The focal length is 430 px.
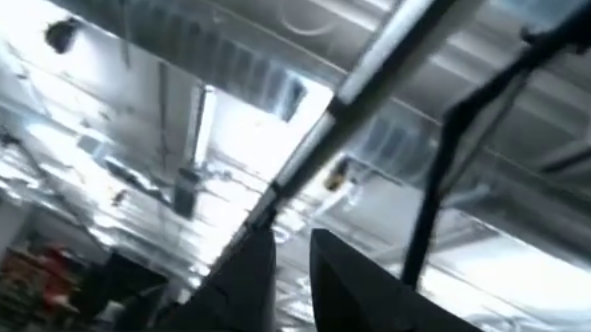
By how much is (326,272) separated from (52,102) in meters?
2.126

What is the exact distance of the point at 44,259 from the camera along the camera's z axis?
3.764m

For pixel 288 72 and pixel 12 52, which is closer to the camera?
pixel 288 72

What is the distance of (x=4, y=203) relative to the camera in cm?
375.8

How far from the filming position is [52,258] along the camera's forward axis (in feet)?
12.382

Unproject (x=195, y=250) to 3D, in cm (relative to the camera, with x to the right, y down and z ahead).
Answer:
(-68.5, 57.1, 287.8)

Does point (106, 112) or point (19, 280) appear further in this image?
point (19, 280)

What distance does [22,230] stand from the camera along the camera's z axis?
3765 millimetres

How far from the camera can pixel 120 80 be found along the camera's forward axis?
5.114 feet

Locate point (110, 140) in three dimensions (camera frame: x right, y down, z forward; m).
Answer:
(-0.897, -0.123, 2.016)

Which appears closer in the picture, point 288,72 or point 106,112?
point 288,72

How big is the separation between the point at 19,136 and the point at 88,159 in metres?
0.452

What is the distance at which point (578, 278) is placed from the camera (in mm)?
1694

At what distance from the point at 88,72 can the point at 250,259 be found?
1.725m

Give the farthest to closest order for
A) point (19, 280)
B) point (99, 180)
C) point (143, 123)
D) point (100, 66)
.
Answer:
point (19, 280), point (99, 180), point (143, 123), point (100, 66)

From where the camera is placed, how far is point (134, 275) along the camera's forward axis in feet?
12.228

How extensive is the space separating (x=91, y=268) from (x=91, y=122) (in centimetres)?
237.8

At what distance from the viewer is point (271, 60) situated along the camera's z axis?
1.227 metres

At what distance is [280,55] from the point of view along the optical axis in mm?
1202

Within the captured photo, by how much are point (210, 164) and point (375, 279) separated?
181.3 cm

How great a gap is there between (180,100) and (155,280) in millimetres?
2655

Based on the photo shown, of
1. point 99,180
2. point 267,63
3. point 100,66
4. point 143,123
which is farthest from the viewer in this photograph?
point 99,180

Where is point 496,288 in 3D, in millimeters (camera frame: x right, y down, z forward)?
(890, 547, 1980)
